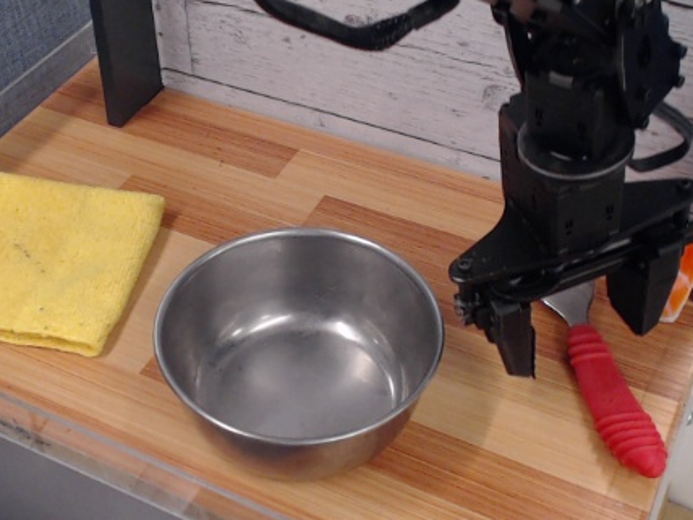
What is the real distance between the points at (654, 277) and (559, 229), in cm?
5.9
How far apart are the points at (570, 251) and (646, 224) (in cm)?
3.3
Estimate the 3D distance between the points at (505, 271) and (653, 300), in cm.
7.4
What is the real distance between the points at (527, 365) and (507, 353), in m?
0.01
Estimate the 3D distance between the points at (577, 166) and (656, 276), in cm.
8.1
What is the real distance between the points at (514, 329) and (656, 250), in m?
0.06
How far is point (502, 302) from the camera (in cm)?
38.0
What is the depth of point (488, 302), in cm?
38.5
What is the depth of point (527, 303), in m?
0.38
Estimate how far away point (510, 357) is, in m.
0.40
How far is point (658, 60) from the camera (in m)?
0.32
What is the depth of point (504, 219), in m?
0.39
